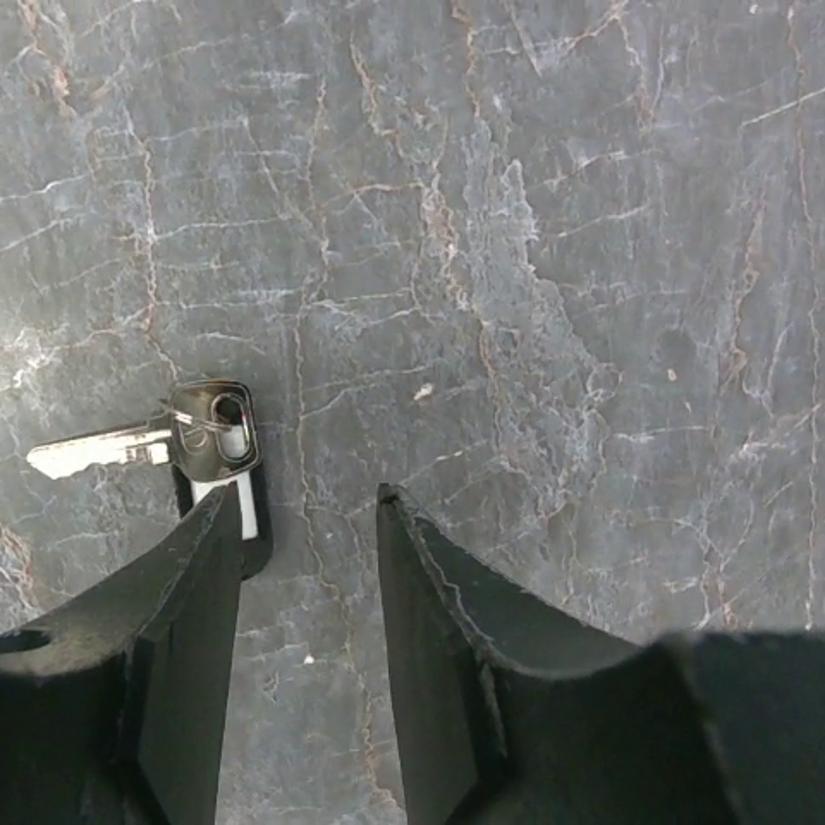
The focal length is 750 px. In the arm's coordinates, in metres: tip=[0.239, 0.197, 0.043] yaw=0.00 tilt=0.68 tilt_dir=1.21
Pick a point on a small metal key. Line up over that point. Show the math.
Small metal key: pixel (107, 451)
Where the gripper would land: (269, 445)
Error right in the image ≈ -0.039 m
Error up in the image ≈ 0.002 m
Image right, in the arm's axes = (cos(yaw), sin(yaw)) = (cos(0.00), sin(0.00)) = (1.000, 0.000)
Image up, in the arm's axes = (-sin(yaw), cos(yaw)) = (0.000, 1.000)
Move = error right × image right + error up × image up = -0.039 × (1.000, 0.000) + 0.002 × (0.000, 1.000) = (-0.039, 0.002) m
New position = tip + move = (0.239, 0.197) + (-0.039, 0.002) = (0.200, 0.199) m
Distance to move = √((-0.039)² + 0.002²) = 0.039 m
Lined up before the move (within 0.02 m)? 0.039 ≥ 0.02, so no
